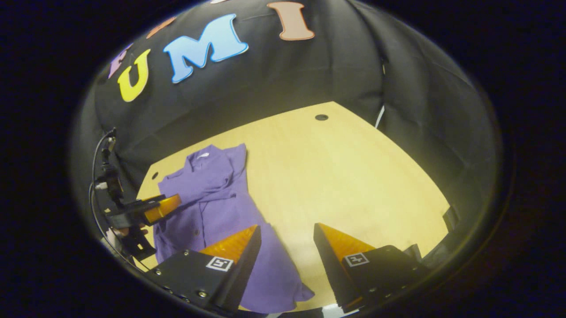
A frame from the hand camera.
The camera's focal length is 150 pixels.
* **the point at 173,99 observed depth (centimeters):** 43.4
* **the point at 291,81 depth from viewpoint (centimeters):** 52.5
* **depth at the point at 249,187 (centimeters):** 35.5
